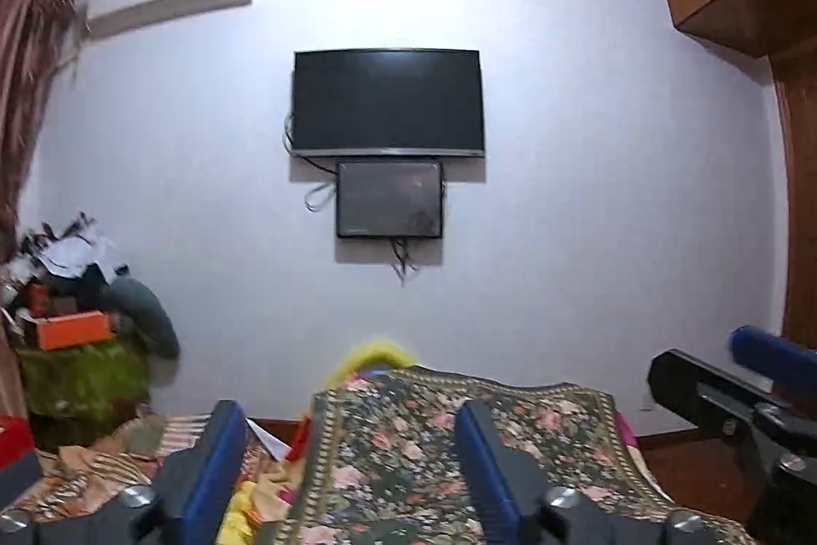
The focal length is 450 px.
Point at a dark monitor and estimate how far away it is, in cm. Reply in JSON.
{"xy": [384, 197], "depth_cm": 160.0}
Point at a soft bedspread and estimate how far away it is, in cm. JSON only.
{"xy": [384, 506], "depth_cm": 69.6}
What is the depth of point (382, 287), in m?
1.721
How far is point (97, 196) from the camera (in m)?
1.755
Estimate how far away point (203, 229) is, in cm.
174.1
